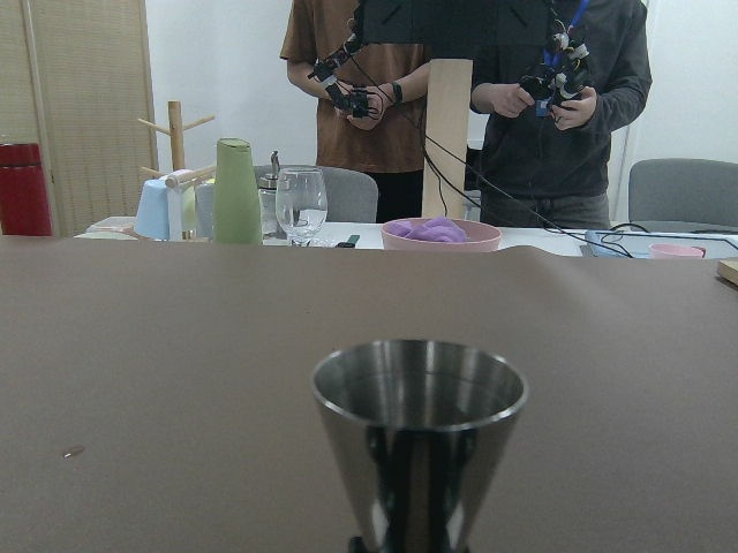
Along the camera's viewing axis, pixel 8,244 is 0.68 m out.
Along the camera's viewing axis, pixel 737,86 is 2.40 m out.
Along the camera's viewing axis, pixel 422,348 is 0.18 m out.
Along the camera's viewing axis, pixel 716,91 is 2.41 m out.
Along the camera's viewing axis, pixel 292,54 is 1.59 m out.
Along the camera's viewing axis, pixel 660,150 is 2.49 m out.
